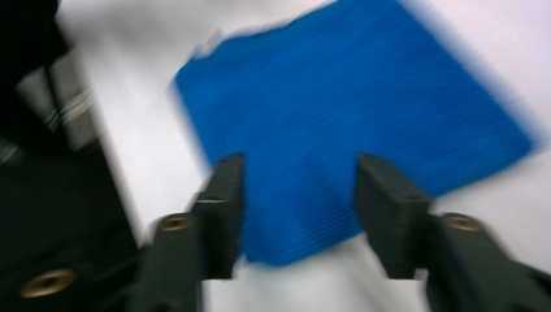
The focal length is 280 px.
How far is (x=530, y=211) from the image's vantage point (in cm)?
13.1

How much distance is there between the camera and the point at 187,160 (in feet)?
0.600

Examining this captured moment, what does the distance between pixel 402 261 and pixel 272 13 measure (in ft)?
0.752

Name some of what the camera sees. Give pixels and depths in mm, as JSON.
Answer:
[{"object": "blue towel", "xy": [351, 122], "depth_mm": 163}]

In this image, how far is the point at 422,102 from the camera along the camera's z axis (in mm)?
163

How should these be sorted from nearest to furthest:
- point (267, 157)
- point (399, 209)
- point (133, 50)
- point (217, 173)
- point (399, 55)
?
point (399, 209) < point (217, 173) < point (267, 157) < point (399, 55) < point (133, 50)

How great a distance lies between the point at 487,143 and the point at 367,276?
0.301 ft

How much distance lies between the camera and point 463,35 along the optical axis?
190mm

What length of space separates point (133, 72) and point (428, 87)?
0.740 ft

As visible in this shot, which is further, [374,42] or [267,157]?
[374,42]

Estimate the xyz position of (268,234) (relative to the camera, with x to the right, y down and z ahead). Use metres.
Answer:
(-0.003, 0.036, 0.127)

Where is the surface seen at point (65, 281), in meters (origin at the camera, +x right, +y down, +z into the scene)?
(-0.040, 0.024, 0.053)

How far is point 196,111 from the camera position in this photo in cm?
19.4

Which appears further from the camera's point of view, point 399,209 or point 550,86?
point 550,86

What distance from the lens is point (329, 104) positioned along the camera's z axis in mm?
172

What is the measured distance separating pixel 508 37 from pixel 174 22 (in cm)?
26.3

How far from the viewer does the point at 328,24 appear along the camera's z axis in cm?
20.3

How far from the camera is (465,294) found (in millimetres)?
50
